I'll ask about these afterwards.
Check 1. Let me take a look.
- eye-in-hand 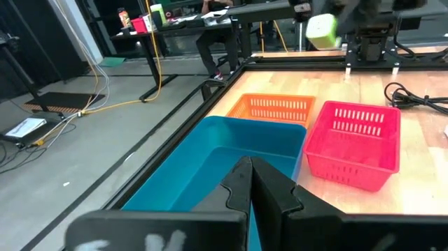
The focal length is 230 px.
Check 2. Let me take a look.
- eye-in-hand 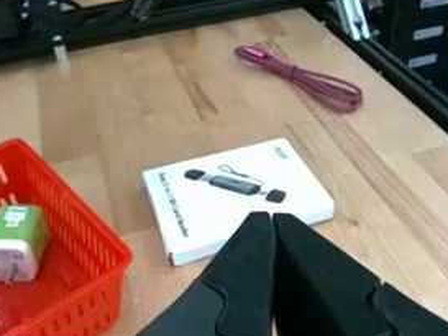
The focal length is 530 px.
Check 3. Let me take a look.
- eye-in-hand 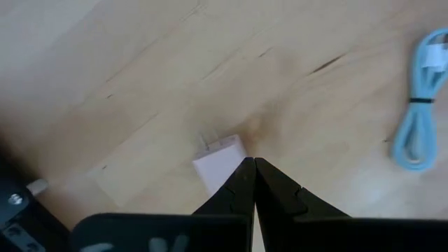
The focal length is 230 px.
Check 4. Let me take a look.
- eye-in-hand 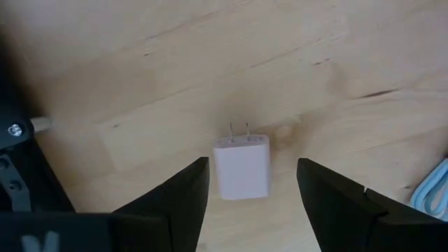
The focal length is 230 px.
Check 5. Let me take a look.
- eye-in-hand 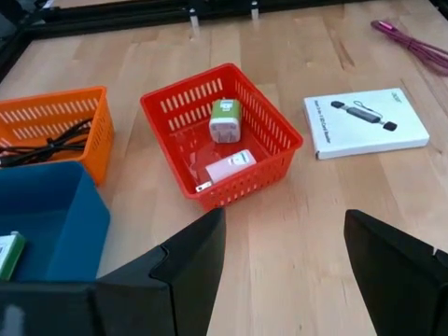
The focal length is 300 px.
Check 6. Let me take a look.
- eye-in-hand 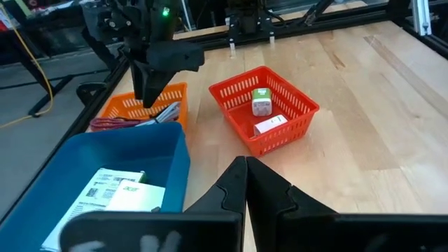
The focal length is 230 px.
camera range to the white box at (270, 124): 0.32m
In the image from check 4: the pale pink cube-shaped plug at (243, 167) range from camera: 0.17m
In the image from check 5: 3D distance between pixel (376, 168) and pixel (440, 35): 0.29m
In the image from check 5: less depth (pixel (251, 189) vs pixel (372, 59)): pixel (251, 189)
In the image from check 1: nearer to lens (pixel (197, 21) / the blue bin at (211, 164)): the blue bin at (211, 164)
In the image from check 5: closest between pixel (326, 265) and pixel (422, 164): pixel (326, 265)
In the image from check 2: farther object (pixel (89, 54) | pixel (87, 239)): pixel (89, 54)
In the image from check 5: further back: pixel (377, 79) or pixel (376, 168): pixel (377, 79)
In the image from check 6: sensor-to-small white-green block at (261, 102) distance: 0.38m
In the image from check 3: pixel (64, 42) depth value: 0.18m
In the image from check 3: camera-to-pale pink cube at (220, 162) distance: 0.17m
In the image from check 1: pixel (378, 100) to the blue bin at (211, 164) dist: 0.39m
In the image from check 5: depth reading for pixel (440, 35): 0.42m
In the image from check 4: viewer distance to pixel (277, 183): 0.20m
